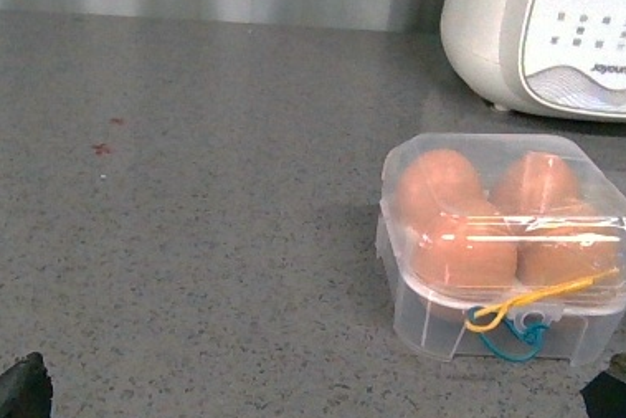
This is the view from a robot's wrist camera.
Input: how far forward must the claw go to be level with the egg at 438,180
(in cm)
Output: 18.9
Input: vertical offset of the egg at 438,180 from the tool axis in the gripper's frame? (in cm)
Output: down by 5.4
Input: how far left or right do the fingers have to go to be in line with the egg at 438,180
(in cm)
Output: right by 7.1
